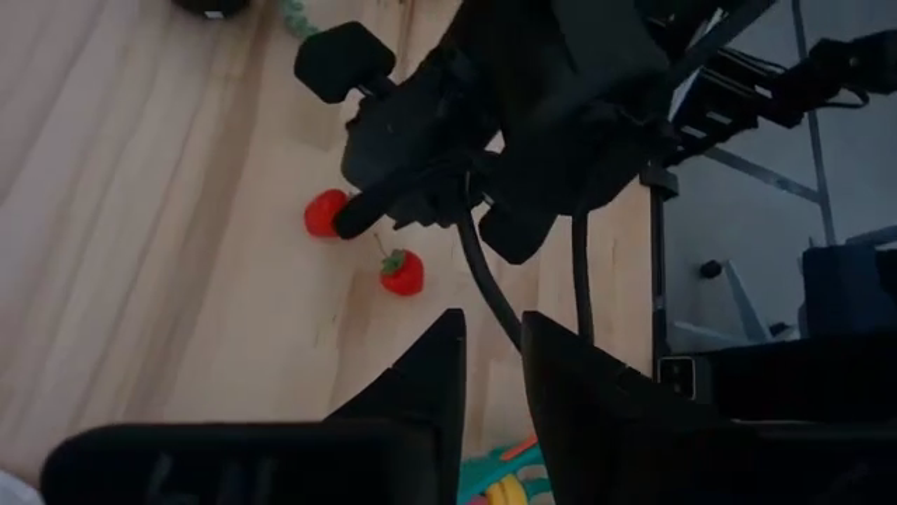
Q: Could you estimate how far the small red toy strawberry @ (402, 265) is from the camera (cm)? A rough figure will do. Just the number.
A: 39
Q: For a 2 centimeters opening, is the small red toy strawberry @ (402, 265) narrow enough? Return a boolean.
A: False
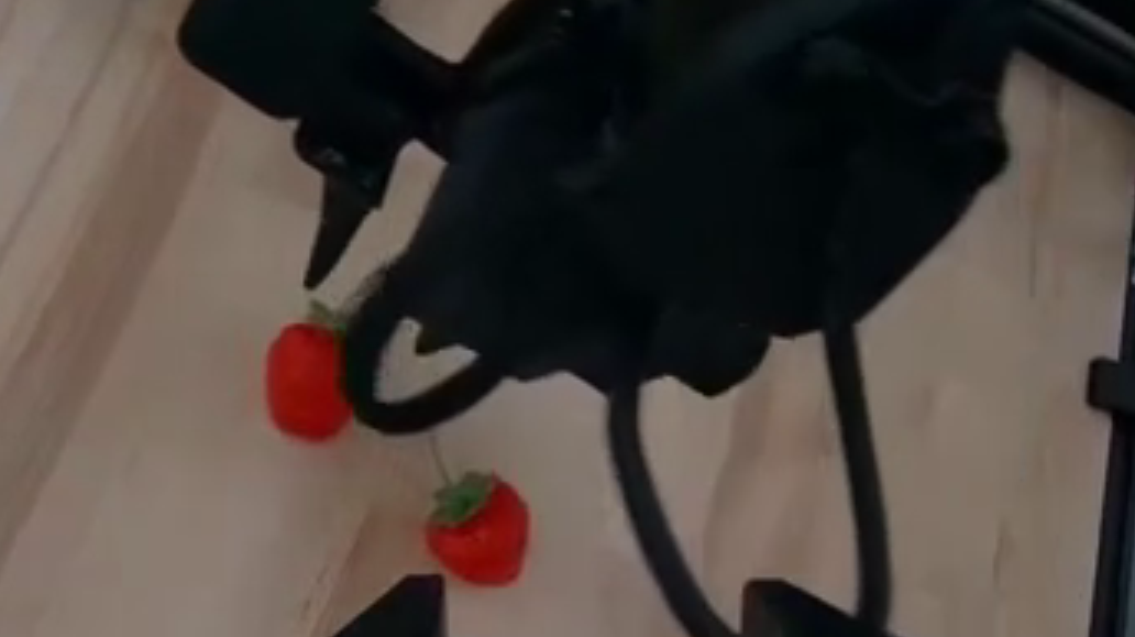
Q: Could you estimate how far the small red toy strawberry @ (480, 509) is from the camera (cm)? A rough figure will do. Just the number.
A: 39
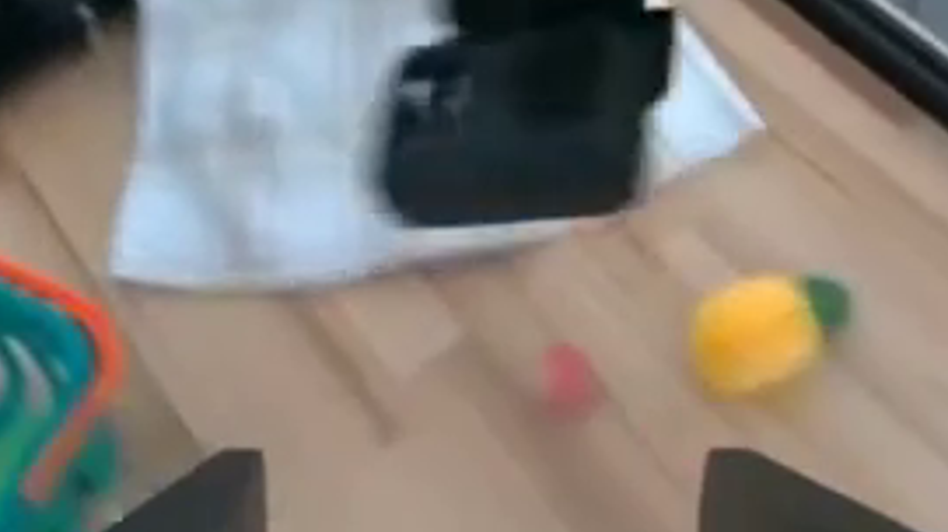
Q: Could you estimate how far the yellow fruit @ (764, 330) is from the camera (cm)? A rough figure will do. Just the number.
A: 48
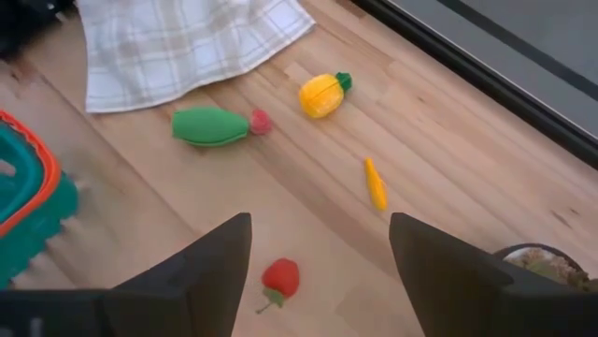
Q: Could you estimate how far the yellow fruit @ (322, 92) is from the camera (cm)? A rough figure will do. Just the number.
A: 37
